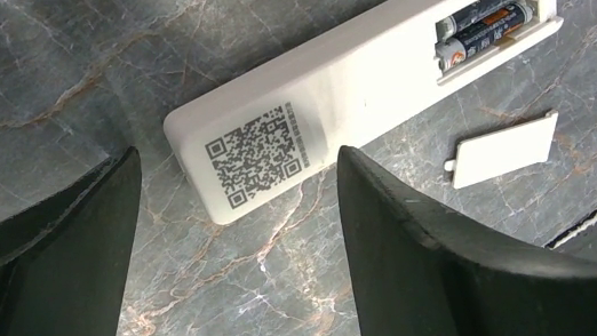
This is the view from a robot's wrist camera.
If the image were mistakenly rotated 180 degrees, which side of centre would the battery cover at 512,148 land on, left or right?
Left
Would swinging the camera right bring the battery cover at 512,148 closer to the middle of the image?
Yes
